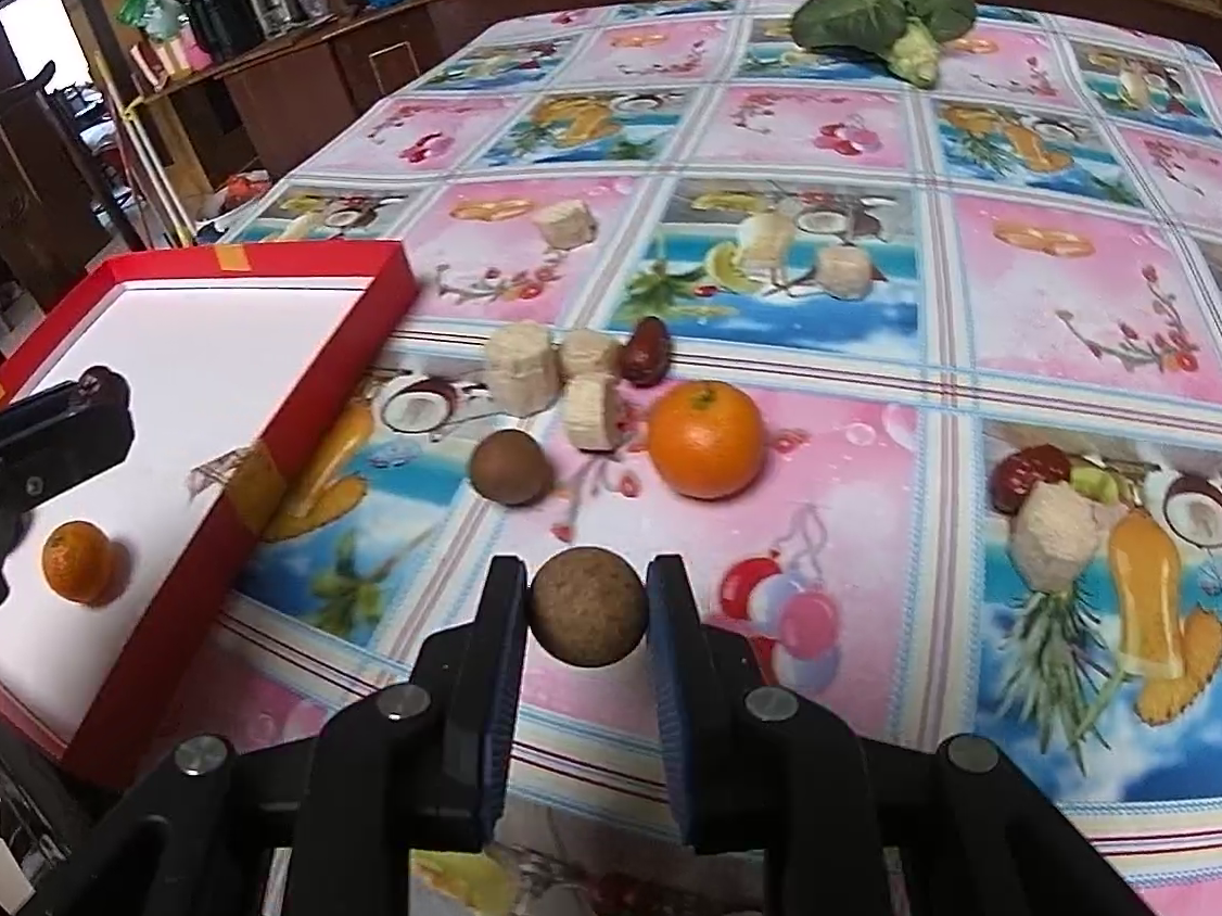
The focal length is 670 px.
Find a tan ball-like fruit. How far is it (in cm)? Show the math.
Location: (589, 605)
Opposite edges: (587, 546), (587, 668)
Size in pixels = 668 - 546 = 122 px
True size ≈ 2.2 cm
Depth = focal length · true size / size in pixels = 670 · 2.2 / 122 = 12.1 cm
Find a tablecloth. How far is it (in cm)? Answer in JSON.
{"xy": [1078, 304], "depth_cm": 21.9}
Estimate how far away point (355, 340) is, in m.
0.27
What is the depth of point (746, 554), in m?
0.18
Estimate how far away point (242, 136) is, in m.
1.92
